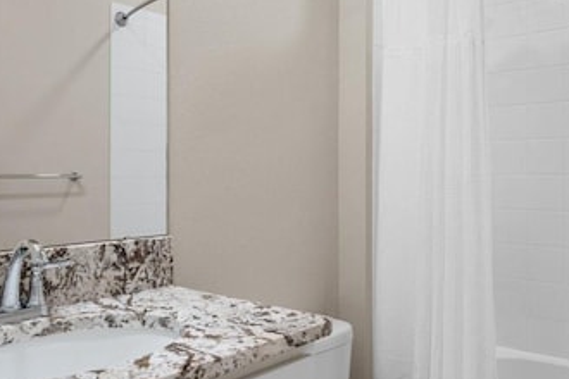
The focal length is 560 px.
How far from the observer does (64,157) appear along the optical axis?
4.19 ft

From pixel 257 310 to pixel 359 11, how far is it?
113 centimetres

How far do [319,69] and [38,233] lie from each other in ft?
3.30

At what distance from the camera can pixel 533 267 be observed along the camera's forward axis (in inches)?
88.0

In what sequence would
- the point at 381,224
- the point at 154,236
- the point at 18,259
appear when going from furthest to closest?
the point at 381,224 > the point at 154,236 > the point at 18,259

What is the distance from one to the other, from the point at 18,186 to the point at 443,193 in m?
1.07

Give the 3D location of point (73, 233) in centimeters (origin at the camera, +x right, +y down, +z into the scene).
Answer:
(-45, 9, 128)

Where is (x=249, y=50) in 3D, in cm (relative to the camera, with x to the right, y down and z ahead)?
(-10, -40, 161)

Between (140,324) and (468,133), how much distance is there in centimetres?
98

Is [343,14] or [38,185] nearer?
[38,185]

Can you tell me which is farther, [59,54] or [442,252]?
[442,252]

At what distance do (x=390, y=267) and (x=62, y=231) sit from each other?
0.93m

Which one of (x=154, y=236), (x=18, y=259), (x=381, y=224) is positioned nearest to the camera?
(x=18, y=259)

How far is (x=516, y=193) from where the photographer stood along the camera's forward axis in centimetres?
227

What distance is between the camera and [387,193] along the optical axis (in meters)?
1.71

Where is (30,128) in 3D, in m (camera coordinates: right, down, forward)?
(-0.52, -0.13, 1.22)

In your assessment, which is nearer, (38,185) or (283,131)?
(38,185)

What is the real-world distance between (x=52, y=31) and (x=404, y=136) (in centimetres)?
97

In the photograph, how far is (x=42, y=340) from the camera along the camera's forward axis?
1.08m

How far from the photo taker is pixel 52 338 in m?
1.10

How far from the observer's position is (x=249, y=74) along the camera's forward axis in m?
1.62

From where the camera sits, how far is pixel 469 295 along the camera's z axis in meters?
1.54

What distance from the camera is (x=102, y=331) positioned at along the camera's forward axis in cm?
115
